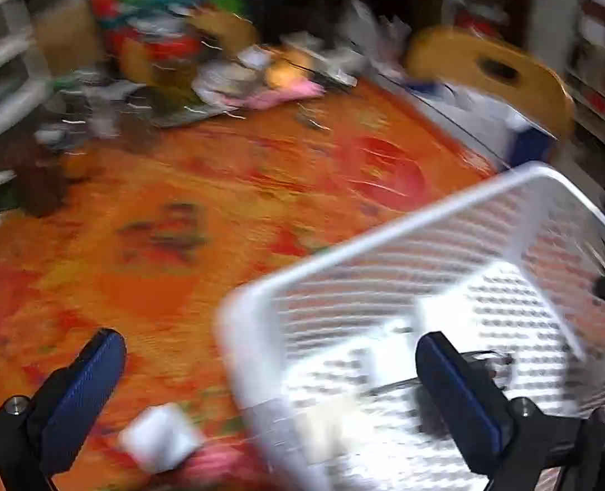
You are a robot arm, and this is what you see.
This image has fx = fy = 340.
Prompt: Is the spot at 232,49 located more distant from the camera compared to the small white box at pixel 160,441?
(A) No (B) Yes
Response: B

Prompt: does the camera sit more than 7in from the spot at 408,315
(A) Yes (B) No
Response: A

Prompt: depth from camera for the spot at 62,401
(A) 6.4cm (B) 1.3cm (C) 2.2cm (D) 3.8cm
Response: A

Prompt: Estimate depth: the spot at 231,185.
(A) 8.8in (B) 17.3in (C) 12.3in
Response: B

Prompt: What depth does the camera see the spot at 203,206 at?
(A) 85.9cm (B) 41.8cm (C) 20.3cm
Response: B

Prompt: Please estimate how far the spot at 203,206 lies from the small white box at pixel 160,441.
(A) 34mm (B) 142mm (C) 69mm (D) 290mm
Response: D

